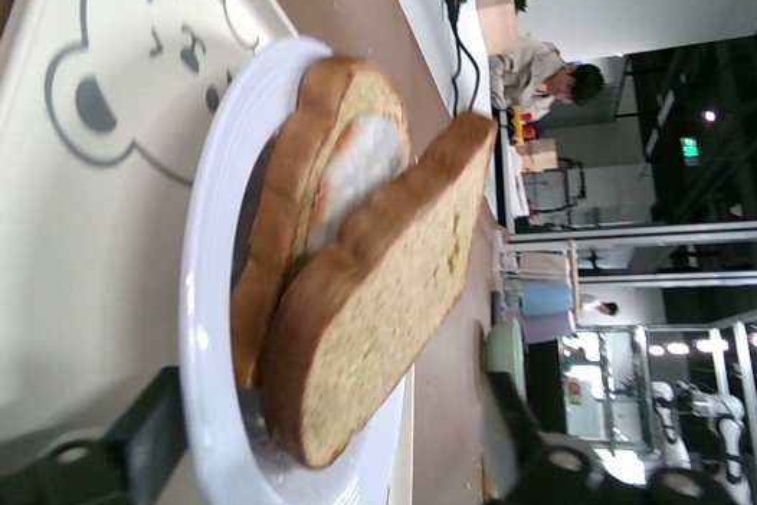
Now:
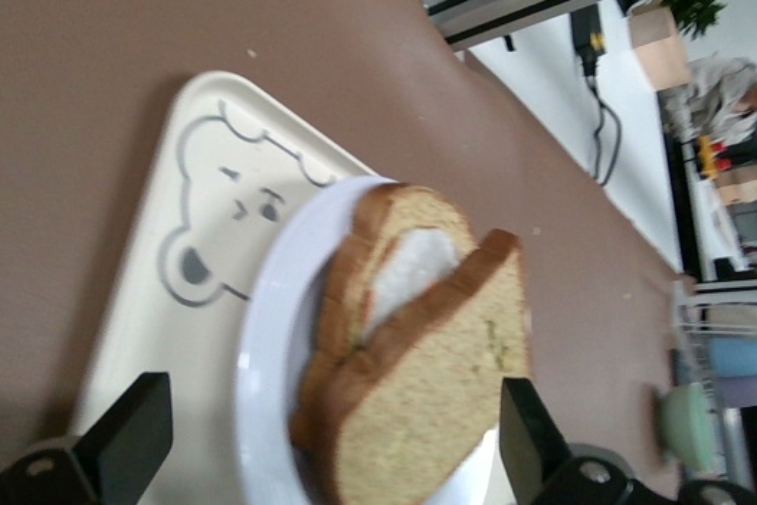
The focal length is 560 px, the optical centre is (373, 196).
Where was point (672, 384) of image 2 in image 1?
[491, 322]
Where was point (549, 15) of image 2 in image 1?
out of view
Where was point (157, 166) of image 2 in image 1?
out of view
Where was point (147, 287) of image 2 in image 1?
[26, 119]
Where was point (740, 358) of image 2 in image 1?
[544, 299]
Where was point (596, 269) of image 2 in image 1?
hidden
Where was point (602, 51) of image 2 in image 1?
out of view
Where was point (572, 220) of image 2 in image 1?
hidden
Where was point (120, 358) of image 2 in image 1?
out of view
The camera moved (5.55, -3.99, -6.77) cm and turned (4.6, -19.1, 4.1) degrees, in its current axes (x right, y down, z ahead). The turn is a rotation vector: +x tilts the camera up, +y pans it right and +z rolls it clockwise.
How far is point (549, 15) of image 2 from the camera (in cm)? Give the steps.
Same point in image 1: out of view, so can't triangulate
Depth by eye ≈ 42.7 cm
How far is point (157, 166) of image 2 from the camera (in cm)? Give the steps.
Same point in image 1: out of view, so can't triangulate
Depth by eye ≈ 24.3 cm
